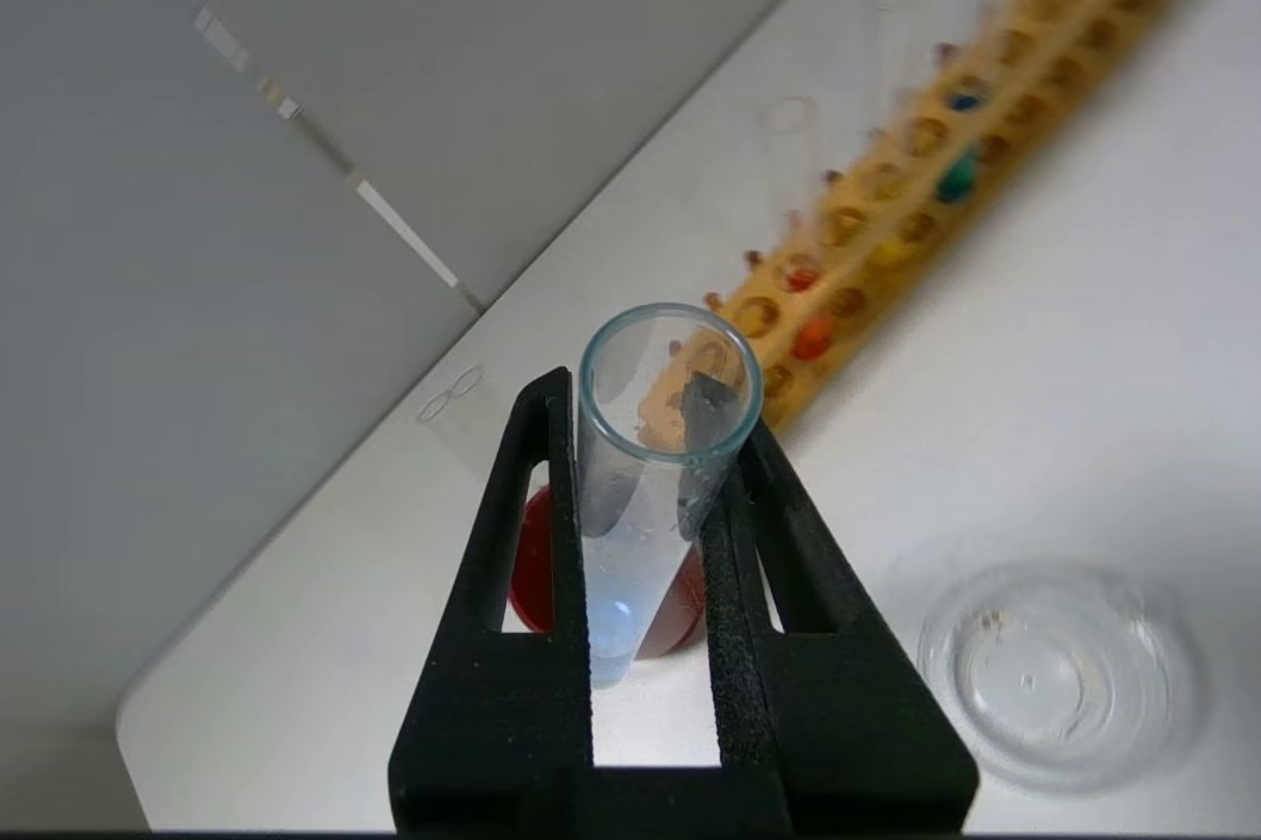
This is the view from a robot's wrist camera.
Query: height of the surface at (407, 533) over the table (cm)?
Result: About 0 cm.
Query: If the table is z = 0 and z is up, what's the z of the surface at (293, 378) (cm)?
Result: About 8 cm.
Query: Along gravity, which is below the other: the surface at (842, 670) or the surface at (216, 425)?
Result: The surface at (216, 425).
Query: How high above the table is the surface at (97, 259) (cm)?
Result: About 22 cm.
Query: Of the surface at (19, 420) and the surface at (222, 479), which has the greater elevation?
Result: The surface at (19, 420).
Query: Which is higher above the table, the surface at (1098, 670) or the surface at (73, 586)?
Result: The surface at (73, 586).
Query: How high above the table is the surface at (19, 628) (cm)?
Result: About 10 cm.
